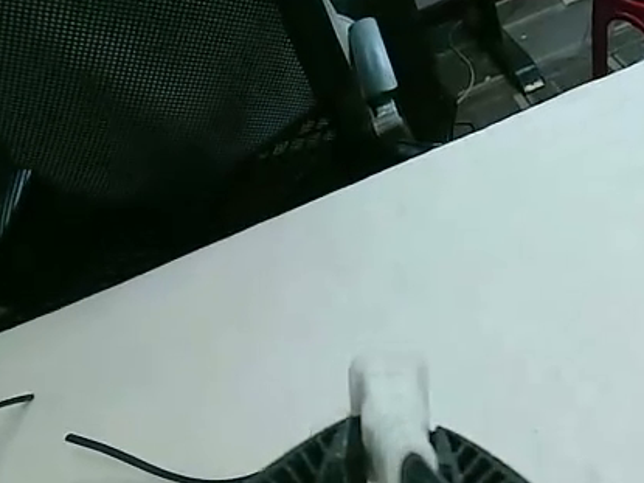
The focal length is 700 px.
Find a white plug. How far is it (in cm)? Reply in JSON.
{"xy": [388, 385], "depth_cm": 13.4}
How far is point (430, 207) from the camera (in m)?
0.382
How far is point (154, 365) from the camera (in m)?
0.382
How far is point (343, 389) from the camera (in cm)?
33.4
